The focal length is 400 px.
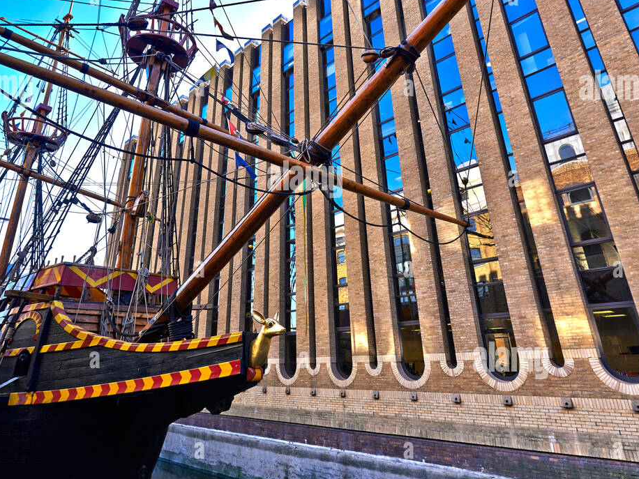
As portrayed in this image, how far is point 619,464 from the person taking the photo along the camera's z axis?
9.68 m

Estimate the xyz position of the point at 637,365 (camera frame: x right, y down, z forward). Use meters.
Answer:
(7.82, 3.07, 10.47)

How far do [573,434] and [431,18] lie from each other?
10382 mm

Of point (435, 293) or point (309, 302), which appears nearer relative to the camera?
point (435, 293)

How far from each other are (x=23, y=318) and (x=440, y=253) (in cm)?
1199

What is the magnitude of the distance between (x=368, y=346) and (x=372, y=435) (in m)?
2.85

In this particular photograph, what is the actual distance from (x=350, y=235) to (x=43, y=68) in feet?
39.3

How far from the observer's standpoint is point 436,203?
1420 centimetres

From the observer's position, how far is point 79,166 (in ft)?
47.7

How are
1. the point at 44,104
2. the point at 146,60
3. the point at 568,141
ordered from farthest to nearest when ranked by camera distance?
the point at 44,104 > the point at 146,60 > the point at 568,141

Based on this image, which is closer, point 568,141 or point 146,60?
point 568,141

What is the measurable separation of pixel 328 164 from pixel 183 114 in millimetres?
3640

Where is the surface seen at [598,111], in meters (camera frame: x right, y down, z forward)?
(7.91, -3.67, 11.51)

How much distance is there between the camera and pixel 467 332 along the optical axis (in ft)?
41.9

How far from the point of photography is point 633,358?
1057 cm

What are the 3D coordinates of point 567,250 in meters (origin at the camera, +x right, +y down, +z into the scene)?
(6.88, 0.27, 11.49)

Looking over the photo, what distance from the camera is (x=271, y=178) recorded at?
19228 millimetres

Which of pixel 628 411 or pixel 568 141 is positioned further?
pixel 568 141

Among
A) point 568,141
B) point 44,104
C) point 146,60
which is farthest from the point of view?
point 44,104

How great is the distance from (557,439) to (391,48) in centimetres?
1021

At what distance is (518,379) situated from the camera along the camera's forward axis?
11496mm

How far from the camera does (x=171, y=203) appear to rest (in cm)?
1256

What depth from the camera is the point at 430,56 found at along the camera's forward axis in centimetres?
1559
